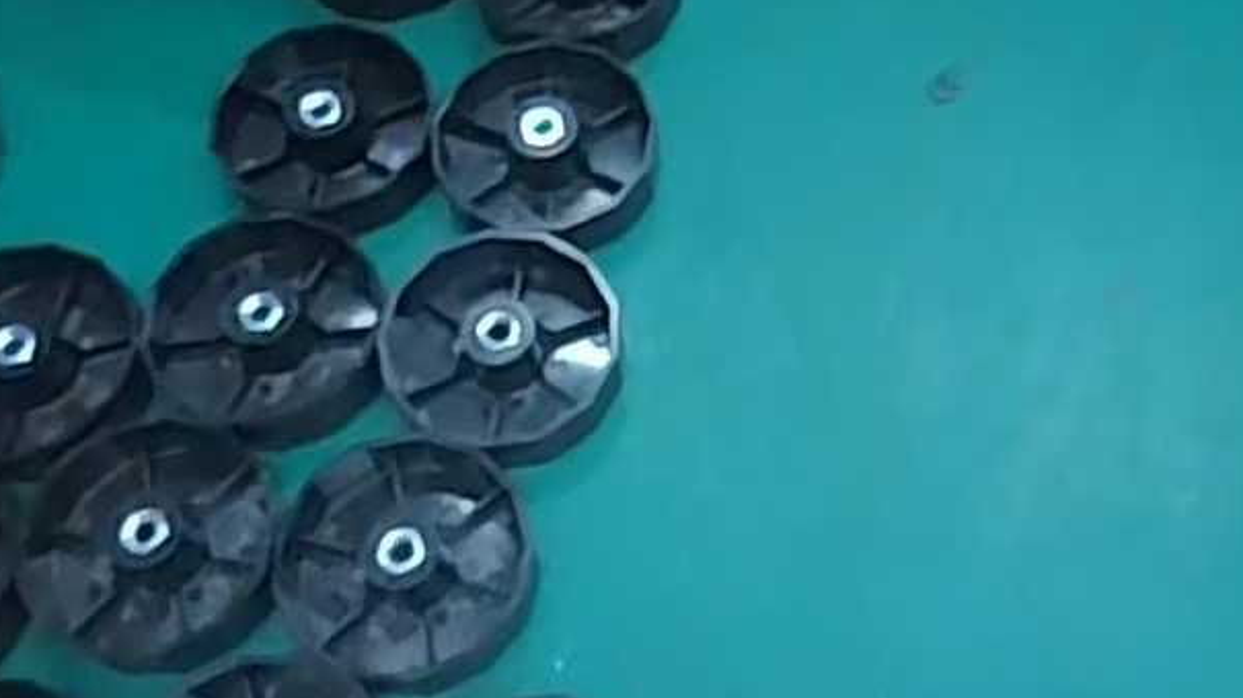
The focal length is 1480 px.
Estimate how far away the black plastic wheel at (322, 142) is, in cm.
46.5
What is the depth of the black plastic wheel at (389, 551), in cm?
40.8
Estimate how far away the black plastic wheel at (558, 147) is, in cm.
46.4
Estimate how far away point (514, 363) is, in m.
0.42
